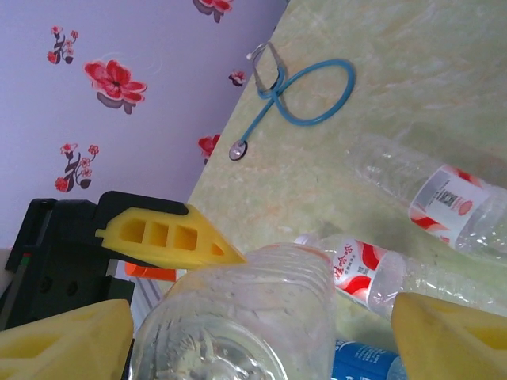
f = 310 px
Operator: Compute the distance between the fingertips and the blue-capped bottle at column 358, row 360.
Robot: 9.4 inches
